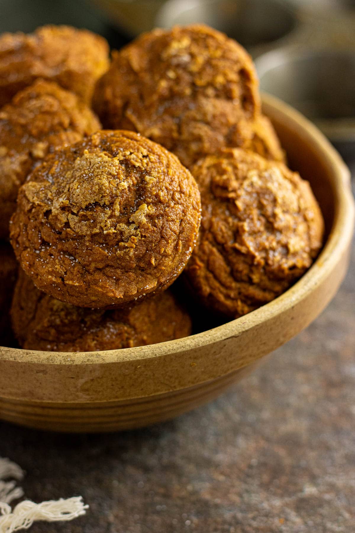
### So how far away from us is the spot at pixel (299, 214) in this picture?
The distance between the camera and the spot at pixel (299, 214) comes out to 13.6 in.

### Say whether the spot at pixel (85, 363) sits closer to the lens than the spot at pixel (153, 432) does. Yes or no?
yes

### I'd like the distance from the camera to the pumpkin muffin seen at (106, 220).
The pumpkin muffin seen at (106, 220) appears at a camera distance of 11.5 in.

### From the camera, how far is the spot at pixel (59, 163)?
The distance between the lens and the spot at pixel (59, 163) is 12.2 in.

